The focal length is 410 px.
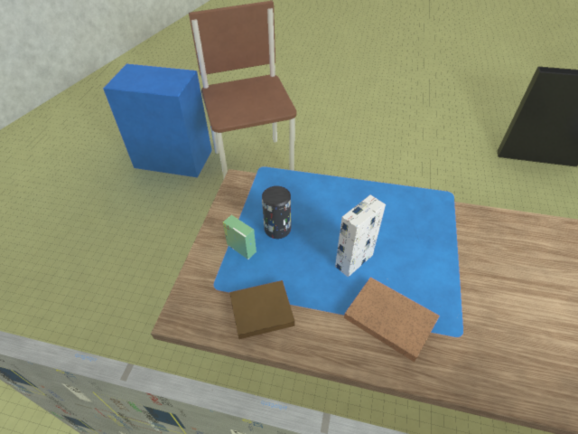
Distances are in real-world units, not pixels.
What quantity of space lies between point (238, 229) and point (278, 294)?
0.167 metres

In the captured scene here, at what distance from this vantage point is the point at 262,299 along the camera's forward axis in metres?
0.849

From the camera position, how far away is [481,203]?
88.60 inches

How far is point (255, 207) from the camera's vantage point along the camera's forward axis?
3.456 feet

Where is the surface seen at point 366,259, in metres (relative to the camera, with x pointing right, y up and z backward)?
(0.175, -0.098, -0.935)

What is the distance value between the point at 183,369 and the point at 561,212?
2.055m

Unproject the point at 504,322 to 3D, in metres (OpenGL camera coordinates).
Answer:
(0.434, -0.213, -0.840)

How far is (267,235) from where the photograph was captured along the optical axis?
3.230 ft

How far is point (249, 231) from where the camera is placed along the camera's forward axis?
35.02 inches

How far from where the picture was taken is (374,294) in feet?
2.813

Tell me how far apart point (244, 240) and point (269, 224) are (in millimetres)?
83

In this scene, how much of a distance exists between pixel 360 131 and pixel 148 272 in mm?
1599

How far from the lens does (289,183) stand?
111.3 centimetres

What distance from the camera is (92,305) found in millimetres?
1842

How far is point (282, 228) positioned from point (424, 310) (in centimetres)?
35.3

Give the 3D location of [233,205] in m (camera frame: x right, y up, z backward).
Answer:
(-0.146, 0.030, -1.059)

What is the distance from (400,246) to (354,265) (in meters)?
0.143

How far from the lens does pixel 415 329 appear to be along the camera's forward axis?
80.5 centimetres
